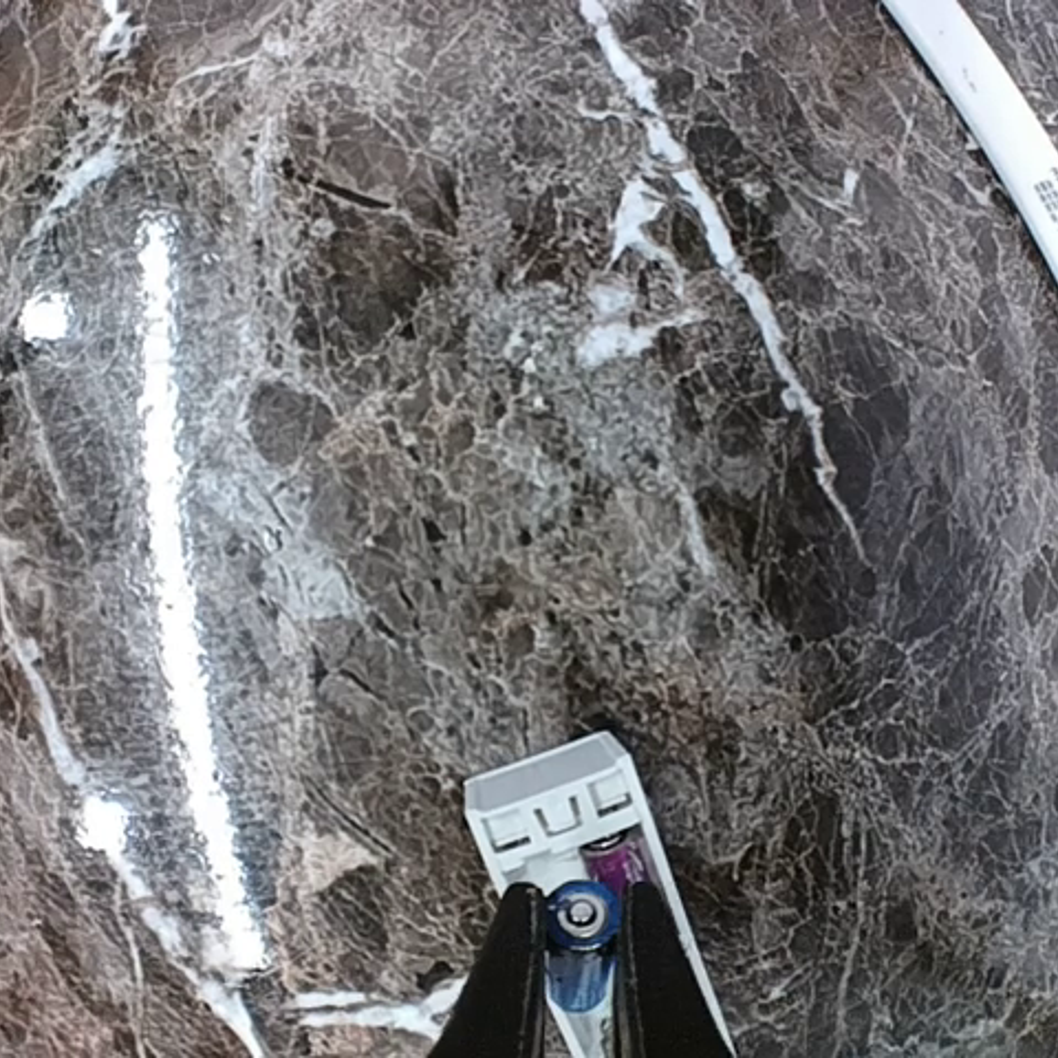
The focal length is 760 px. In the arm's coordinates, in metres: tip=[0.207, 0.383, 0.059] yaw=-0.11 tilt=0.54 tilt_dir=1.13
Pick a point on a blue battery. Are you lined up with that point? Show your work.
Blue battery: pixel (583, 909)
Spot straight below the gripper: (581, 913)
Offset right in the image ≈ -0.001 m
Offset up in the image ≈ 0.004 m
Image right, in the arm's axes = (cos(yaw), sin(yaw)) = (cos(-0.11), sin(-0.11)) = (0.994, -0.110)
Image up, in the arm's axes = (-sin(yaw), cos(yaw)) = (0.110, 0.994)
Move = offset right * image right + offset up * image up = -0.001 * (0.994, -0.110) + 0.004 * (0.110, 0.994) = (-0.001, 0.004) m
New position = tip + move = (0.207, 0.383) + (-0.001, 0.004) = (0.206, 0.387) m
Length of the move = sqrt((-0.001)^2 + 0.004^2) = 0.004 m
Lined up (within 0.02 m)? 0.004 < 0.02, so yes
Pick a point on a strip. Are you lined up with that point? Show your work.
Strip: pixel (955, 49)
Spot straight below the gripper: (581, 913)
Offset right in the image ≈ 0.114 m
Offset up in the image ≈ 0.190 m
Image right, in the arm's axes = (cos(yaw), sin(yaw)) = (cos(-0.11), sin(-0.11)) = (0.994, -0.110)
Image up, in the arm's axes = (-sin(yaw), cos(yaw)) = (0.110, 0.994)
Move = offset right * image right + offset up * image up = 0.114 * (0.994, -0.110) + 0.190 * (0.110, 0.994) = (0.134, 0.176) m
New position = tip + move = (0.207, 0.383) + (0.134, 0.176) = (0.341, 0.559) m
Length of the move = sqrt(0.134^2 + 0.176^2) = 0.221 m
Lined up (within 0.02 m)? 0.221 >= 0.02, so no
